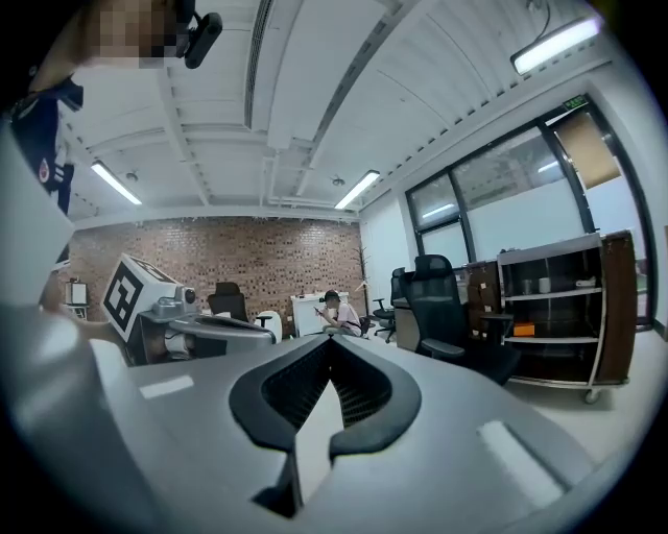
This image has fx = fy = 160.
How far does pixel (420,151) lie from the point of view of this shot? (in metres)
1.970 metres
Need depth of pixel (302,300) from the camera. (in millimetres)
2685 millimetres
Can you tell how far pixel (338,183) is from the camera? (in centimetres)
223.7 centimetres
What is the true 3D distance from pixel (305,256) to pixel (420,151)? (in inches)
107.8 inches
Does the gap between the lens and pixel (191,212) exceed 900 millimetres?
yes
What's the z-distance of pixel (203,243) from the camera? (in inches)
93.9 inches
